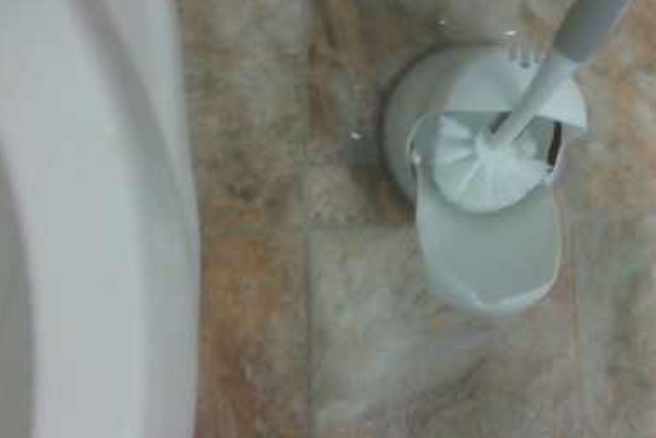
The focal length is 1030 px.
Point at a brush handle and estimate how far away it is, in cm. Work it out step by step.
Position in the image: (591, 19)
Endpoints: (563, 20), (600, 45)
Span in pixels = √((600 - 563)² + (45 - 20)²) = 45 px
Physical span ≈ 1.9 cm
Depth = focal length × physical span / span in pixels = 1030 × 1.9 / 45 = 43.5 cm
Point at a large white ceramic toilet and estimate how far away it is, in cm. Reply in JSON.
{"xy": [29, 224], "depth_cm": 38.2}
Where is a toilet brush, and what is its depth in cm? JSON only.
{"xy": [484, 170], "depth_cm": 67.1}
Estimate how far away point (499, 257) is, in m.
0.646
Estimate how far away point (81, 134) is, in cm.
38.7
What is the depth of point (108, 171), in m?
0.387
